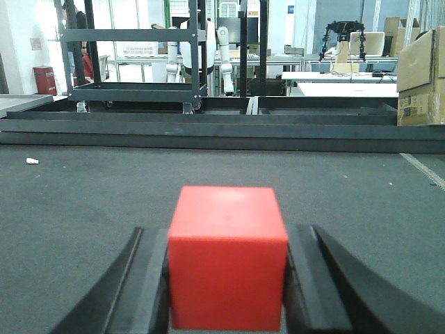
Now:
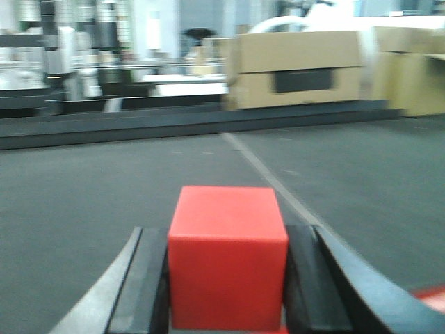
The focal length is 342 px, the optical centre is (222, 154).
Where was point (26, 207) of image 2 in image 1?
[23, 205]
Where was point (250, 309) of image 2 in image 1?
moved
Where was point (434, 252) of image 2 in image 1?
out of view
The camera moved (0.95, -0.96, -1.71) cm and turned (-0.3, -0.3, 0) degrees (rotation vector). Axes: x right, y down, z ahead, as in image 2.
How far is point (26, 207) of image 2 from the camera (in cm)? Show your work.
In image 1: (23, 205)
Lens distortion: small
Without the rotation = (23, 205) rotated by (0.3, 0.3, 0) degrees = (26, 203)
Disparity in y = 203 - 207 = -4 px, too small to triangulate
Estimated depth ≈ 69.9 cm
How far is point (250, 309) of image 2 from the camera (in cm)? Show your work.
In image 1: it moved, so can't triangulate
Estimated depth ≈ 10.3 cm
